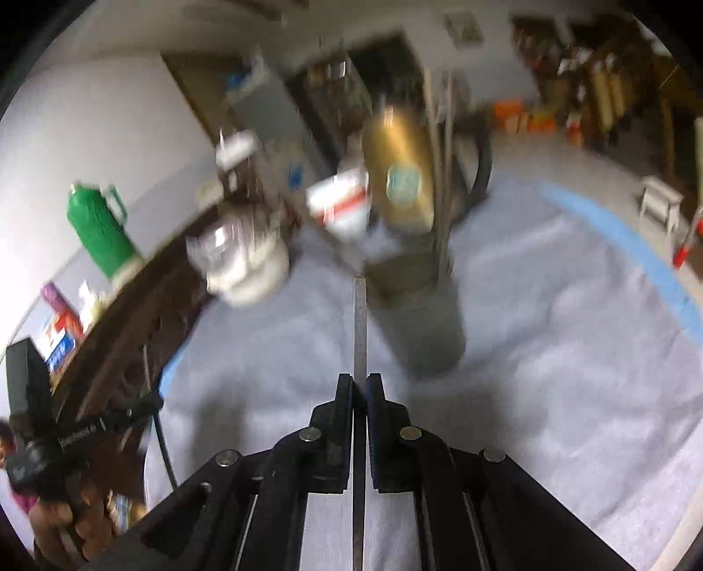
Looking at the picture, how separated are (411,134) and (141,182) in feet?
6.182

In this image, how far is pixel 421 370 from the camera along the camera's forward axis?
0.253 metres

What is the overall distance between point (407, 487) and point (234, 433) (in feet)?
1.007

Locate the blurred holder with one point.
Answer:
(433, 329)

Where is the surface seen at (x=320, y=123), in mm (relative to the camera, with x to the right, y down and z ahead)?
(-421, -2194, 2618)

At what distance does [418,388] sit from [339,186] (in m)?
0.388

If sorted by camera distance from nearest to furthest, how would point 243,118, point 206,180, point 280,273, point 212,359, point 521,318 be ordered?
point 521,318
point 212,359
point 280,273
point 206,180
point 243,118

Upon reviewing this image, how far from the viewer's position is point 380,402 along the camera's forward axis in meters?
0.101

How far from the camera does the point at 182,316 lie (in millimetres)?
569

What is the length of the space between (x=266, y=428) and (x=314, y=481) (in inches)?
10.05

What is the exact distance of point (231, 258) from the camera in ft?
1.462

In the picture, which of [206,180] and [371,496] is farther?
[206,180]

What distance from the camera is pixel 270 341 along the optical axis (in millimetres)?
408

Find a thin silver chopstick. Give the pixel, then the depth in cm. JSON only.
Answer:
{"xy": [360, 325], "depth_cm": 13.4}

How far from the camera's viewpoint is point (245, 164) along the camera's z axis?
1372 millimetres

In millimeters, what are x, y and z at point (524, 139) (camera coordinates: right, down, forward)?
(2072, -2090, 2335)

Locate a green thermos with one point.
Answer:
[101,228]

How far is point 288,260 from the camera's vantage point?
1.967 feet

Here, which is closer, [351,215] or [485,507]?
[485,507]

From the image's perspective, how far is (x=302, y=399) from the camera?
0.975 feet
